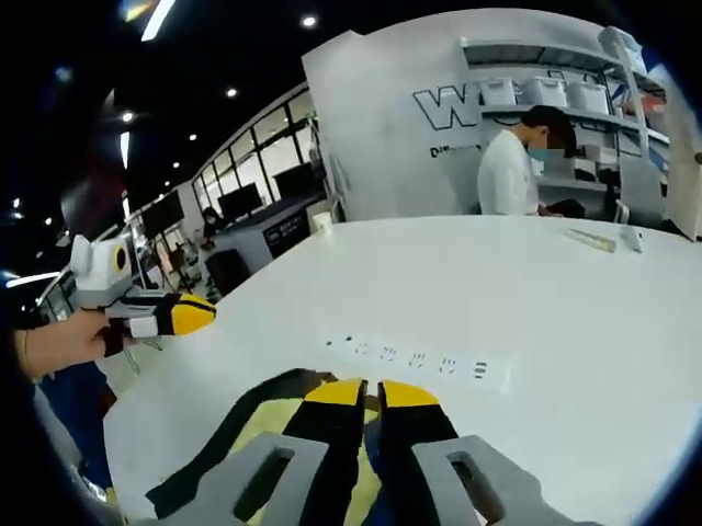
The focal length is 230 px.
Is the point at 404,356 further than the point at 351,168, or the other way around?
the point at 351,168

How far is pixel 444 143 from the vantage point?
1.928 metres

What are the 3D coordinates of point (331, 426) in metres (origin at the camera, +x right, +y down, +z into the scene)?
(-0.009, 0.052, 0.066)

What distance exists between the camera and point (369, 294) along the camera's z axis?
0.475 meters

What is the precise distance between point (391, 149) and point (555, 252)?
224.7 cm

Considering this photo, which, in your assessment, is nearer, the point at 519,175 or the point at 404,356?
the point at 404,356

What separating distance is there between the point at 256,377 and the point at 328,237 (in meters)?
0.673

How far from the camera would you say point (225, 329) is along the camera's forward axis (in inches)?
19.41

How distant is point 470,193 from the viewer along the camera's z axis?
2.040m

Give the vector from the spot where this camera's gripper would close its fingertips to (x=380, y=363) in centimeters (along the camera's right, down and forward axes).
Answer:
(1.8, 7.1, 18.1)

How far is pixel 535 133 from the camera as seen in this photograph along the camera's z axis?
604mm

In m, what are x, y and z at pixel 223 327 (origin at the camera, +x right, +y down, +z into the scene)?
(-0.343, 0.135, 0.503)

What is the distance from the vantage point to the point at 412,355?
0.305 metres

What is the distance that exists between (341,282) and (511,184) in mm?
741

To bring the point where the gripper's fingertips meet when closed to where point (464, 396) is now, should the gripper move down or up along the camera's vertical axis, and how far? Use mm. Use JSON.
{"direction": "down", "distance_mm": 88}

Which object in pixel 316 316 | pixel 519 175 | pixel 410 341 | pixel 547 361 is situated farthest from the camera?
pixel 519 175

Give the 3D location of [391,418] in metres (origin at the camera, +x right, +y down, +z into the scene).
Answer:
(0.011, 0.052, 0.072)

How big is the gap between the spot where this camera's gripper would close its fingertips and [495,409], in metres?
0.181

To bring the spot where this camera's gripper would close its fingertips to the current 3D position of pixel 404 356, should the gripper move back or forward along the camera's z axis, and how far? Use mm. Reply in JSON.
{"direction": "forward", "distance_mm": 180}

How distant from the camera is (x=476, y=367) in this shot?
0.252m

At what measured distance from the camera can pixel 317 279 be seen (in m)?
0.600

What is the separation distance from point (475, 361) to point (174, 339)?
740 millimetres

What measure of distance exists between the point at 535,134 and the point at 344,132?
2251 millimetres

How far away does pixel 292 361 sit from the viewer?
353 mm

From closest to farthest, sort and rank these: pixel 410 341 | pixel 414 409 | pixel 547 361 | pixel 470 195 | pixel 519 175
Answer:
1. pixel 414 409
2. pixel 547 361
3. pixel 410 341
4. pixel 519 175
5. pixel 470 195

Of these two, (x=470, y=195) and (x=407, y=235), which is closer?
(x=407, y=235)

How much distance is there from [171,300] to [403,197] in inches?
99.24
